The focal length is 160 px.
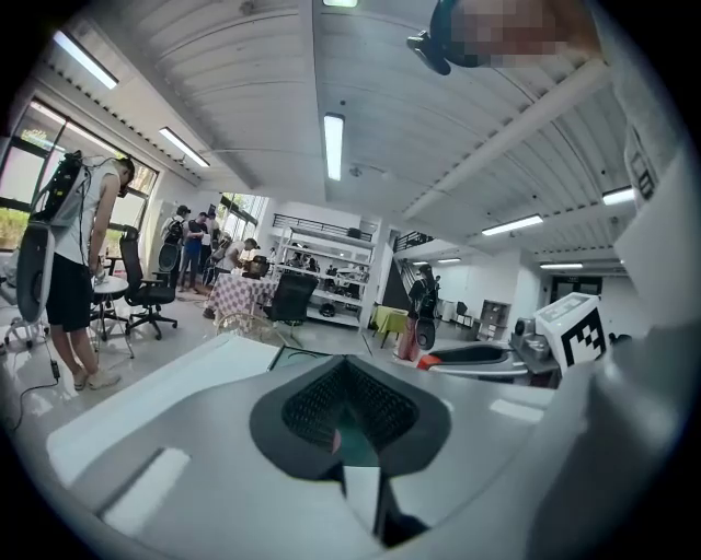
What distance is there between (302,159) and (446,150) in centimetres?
226.0

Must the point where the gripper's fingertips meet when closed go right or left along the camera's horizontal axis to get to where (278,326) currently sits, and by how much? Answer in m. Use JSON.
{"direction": "left", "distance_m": 1.210}

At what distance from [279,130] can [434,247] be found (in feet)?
17.557

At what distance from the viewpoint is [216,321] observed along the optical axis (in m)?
1.906

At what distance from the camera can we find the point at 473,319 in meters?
4.628

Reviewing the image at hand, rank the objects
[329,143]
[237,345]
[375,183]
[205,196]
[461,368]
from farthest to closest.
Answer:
[205,196] > [375,183] > [329,143] > [237,345] > [461,368]

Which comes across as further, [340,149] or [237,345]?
[340,149]

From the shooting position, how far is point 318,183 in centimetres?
322.7

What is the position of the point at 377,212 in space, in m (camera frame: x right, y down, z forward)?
(0.706, -1.599, 3.917)

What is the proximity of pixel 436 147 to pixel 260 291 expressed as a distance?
2.928m

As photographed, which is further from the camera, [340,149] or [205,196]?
[205,196]

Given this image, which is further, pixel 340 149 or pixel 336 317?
pixel 336 317

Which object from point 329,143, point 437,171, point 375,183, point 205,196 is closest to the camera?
point 329,143

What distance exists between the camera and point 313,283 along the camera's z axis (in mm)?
2066

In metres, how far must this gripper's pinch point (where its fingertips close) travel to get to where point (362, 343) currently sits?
2.974

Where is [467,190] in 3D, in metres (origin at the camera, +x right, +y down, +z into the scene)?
(2.001, -1.462, 2.261)

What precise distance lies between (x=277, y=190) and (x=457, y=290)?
6542mm

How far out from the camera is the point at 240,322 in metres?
1.752

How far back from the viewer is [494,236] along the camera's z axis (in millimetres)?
3360

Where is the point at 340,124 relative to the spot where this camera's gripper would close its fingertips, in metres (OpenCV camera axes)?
(-0.094, -1.563, 1.171)

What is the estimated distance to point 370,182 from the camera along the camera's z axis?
9.400 ft

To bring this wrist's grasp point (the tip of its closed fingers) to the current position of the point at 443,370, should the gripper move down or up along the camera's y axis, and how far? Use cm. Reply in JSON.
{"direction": "down", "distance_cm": 3.5}

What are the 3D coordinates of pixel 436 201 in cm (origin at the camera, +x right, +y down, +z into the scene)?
(174.4, -150.2, 290.5)

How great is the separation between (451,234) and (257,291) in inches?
189.21

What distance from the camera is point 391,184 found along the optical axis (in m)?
2.773

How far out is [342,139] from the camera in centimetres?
150.2

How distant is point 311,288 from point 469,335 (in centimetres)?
546.0
